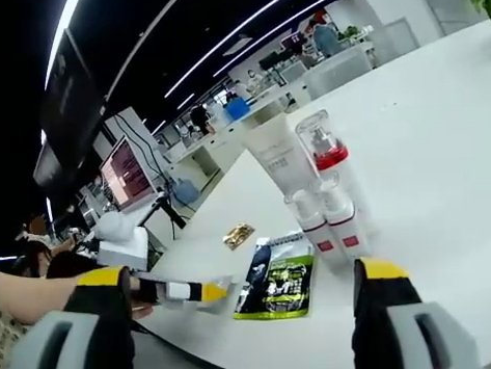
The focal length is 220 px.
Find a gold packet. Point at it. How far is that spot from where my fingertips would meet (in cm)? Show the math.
Where the fingertips would meet: at (258, 258), depth: about 12.8 cm
Gold packet: at (237, 236), depth: about 45.1 cm
Ahead = object depth - fingertip depth = 45.1 - 12.8 = 32.3 cm
Right of the fingertips: about -1.9 cm
Down from the fingertips: about 8.8 cm
Total distance = sqrt(ahead^2 + right^2 + down^2) = sqrt(32.3^2 + (-1.9)^2 + 8.8^2) = 33.5 cm
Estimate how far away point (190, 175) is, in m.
3.816
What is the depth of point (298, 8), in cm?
415.3
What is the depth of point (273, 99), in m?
2.569
